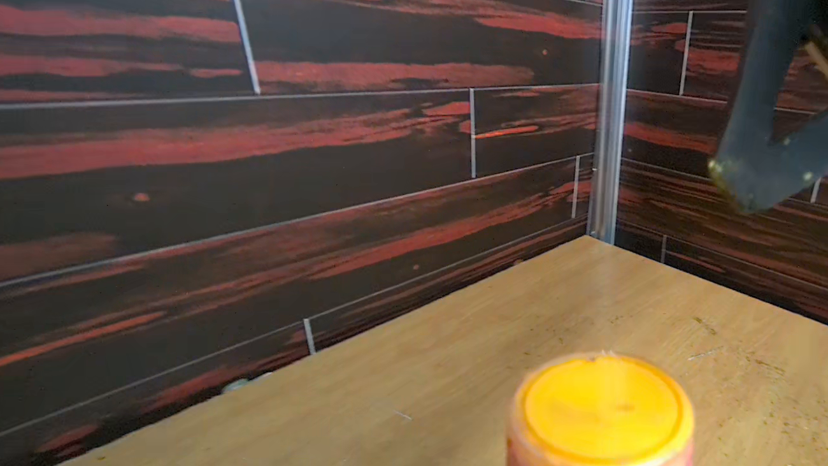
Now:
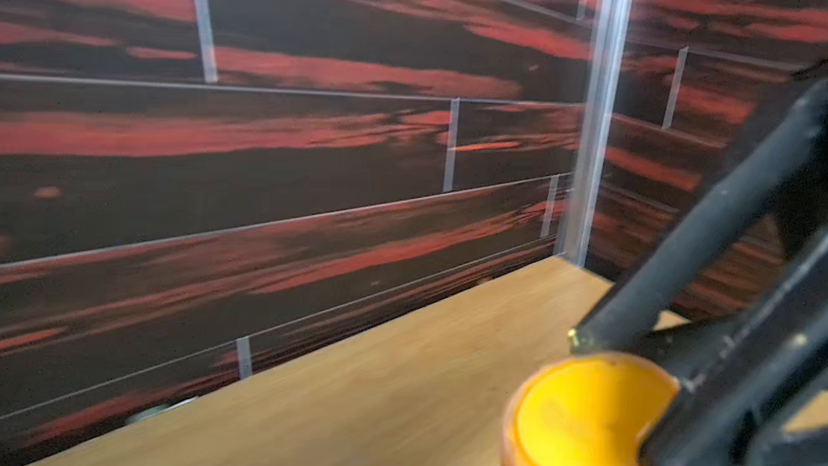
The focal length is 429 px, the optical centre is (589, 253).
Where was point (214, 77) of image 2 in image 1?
[258, 88]
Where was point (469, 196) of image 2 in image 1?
[496, 180]
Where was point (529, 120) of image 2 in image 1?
[546, 103]
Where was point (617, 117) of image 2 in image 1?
[633, 92]
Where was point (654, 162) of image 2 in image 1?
[673, 130]
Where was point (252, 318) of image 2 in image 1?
[314, 299]
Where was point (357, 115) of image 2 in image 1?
[384, 112]
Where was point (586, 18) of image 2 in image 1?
out of view
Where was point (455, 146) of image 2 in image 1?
[476, 134]
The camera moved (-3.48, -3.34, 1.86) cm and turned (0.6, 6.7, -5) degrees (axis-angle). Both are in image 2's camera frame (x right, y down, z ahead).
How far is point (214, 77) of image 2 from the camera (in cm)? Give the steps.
Same point in image 1: (258, 88)
Lens distortion: small, but non-square pixels can throw off triangulation
Depth by eye ≈ 31.7 cm
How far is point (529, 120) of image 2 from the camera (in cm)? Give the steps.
Same point in image 1: (546, 103)
Lens distortion: small, but non-square pixels can throw off triangulation
Depth by eye ≈ 61.6 cm
